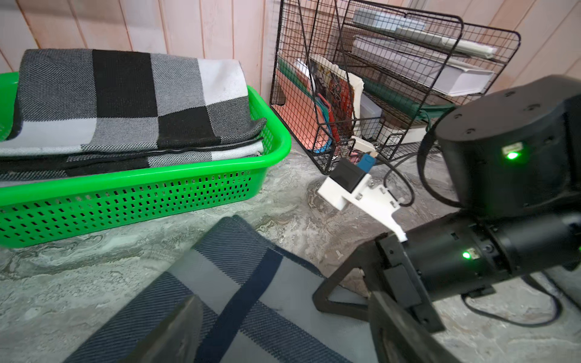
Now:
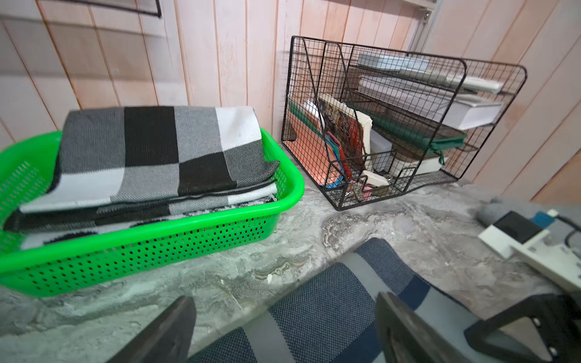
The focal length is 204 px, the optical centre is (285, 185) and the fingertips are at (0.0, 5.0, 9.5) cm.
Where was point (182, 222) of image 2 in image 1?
[161, 170]
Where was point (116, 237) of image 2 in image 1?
[88, 181]
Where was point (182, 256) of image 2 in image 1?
[164, 211]
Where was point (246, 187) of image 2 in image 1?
[231, 144]
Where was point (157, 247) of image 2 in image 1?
[136, 199]
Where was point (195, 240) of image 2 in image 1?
[176, 193]
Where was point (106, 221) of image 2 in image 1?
[79, 171]
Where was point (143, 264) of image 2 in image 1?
[122, 217]
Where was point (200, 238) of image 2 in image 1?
[182, 192]
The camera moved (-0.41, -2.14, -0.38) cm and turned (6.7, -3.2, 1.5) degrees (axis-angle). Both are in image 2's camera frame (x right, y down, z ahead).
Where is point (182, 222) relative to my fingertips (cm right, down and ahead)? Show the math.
Same point in image 1: (161, 170)
Lens distortion: small, but non-square pixels can throw off triangulation
Depth by eye ≈ 20.1 cm
Right of the camera ≈ -10.1 cm
Down from the camera ≈ 3.4 cm
From the fingertips = (right, down, depth) − fingertips = (-10.1, 3.4, 20.1) − (0.0, 5.0, 9.5) = (-10.1, -1.6, 10.6) cm
If I closed now, would that point be between the fingertips? no
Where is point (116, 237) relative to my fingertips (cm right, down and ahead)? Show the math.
Same point in image 1: (88, 181)
Lens distortion: small, but non-square pixels can throw off triangulation
Depth by eye ≈ 18.1 cm
Right of the camera ≈ -15.0 cm
Down from the camera ≈ 4.3 cm
From the fingertips = (right, down, depth) − fingertips = (-15.0, 4.3, 18.1) − (0.0, 5.0, 9.5) = (-15.0, -0.7, 8.6) cm
If I closed now, would that point be between the fingertips? no
